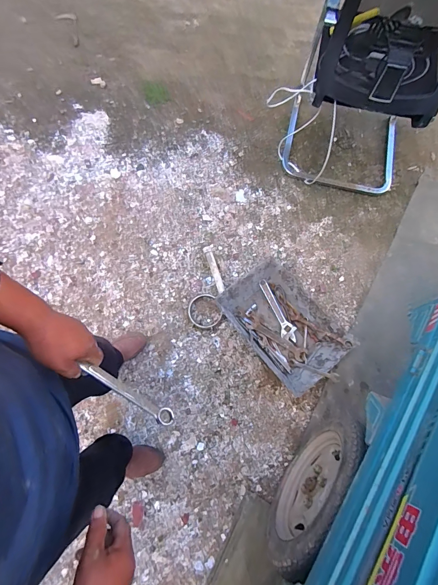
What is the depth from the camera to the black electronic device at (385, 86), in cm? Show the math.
Opposite edges: (397, 66), (378, 102)
Actual span parallel to the image plane ≈ 13.9 cm
Apparent span = √((397 - 378)² + (102 - 66)²) = 41 px
Focal length ≈ 310 px
Distance from the camera = focal length × actual span / apparent span = 310 × 13.9 / 41 = 105.1 cm
